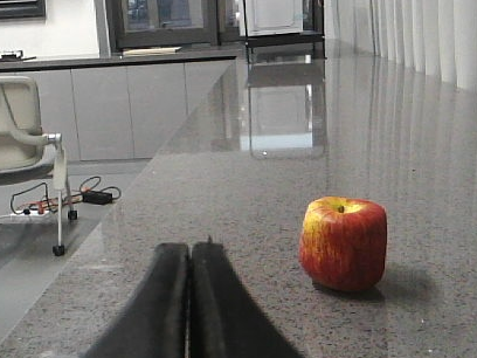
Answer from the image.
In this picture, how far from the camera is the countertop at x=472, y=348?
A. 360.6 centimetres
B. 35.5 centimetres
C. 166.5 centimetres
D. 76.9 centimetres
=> B
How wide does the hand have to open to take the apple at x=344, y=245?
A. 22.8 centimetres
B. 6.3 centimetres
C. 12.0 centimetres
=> B
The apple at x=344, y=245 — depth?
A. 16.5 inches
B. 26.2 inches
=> A
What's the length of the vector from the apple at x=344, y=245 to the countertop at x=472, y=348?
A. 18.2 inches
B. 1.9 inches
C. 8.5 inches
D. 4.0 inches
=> D
